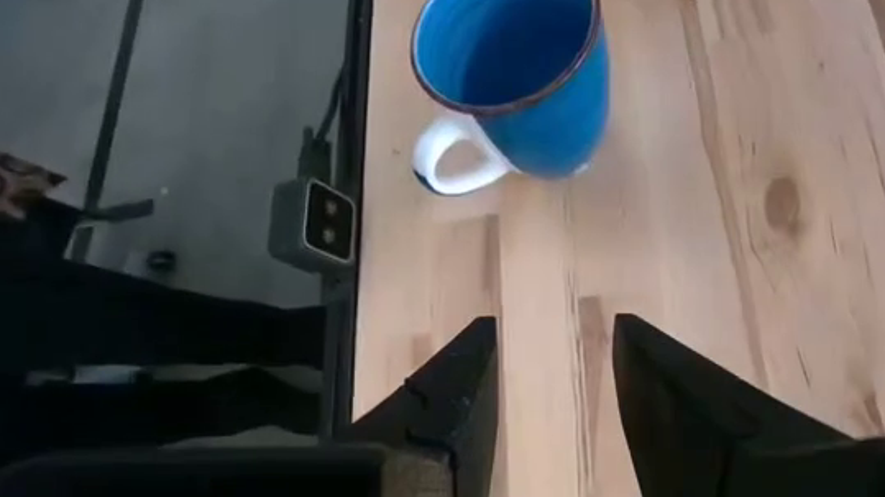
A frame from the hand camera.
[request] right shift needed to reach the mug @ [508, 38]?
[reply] nope
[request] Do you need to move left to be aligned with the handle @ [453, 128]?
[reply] yep
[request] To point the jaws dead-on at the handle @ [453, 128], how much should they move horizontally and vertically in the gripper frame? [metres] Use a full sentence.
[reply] To line the gripper up with the handle @ [453, 128] in its own frame, it should move 0.037 meters left and 0.021 meters up.
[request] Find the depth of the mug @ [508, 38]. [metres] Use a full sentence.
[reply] Measured from the camera, the mug @ [508, 38] is 0.285 meters away.
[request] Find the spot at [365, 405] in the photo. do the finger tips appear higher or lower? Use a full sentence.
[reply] In the photo, the finger tips appear higher than the spot at [365, 405].
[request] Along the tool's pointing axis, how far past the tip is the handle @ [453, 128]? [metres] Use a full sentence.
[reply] Counting only the direction the gripper points, the handle @ [453, 128] is ahead of the jaw tips by 0.157 meters.
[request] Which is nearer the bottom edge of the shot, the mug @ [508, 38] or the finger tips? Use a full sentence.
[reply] The finger tips are closer to the bottom edge than the mug @ [508, 38].
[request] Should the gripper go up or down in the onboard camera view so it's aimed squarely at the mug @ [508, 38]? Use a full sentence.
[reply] To line up on the mug @ [508, 38], the camera view shows the gripper should go up.
